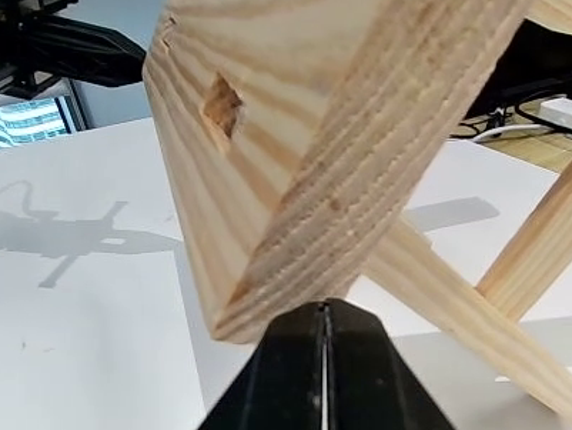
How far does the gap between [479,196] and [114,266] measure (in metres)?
0.358

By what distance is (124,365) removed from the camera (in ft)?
0.920

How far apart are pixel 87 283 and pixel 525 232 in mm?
323

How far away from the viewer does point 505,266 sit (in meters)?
0.182

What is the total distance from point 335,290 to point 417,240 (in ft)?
0.141

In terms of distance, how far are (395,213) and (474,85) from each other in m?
0.030

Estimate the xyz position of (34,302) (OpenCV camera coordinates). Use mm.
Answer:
(-192, 68, 345)

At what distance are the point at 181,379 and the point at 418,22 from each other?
0.804 ft

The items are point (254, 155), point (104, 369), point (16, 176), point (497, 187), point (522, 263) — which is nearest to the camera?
point (254, 155)

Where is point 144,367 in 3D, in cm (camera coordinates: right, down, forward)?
(-9.1, 9.9, 27.6)

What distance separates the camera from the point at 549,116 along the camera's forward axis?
0.612 m

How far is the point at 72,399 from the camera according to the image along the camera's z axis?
26.1cm

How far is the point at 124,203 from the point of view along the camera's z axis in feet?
1.562

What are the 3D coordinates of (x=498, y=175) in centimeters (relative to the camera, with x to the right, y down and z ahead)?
(23.9, -4.5, 48.2)

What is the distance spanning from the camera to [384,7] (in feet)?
0.275

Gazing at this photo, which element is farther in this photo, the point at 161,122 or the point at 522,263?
the point at 161,122

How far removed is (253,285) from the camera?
105 mm

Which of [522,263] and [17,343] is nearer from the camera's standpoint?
[522,263]

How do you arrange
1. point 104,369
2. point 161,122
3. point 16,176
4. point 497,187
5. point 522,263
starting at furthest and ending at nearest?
1. point 16,176
2. point 497,187
3. point 104,369
4. point 161,122
5. point 522,263

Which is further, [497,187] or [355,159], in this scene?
[497,187]

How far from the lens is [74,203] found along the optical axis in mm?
482

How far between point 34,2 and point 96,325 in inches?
8.06

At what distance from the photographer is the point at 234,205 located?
119 millimetres
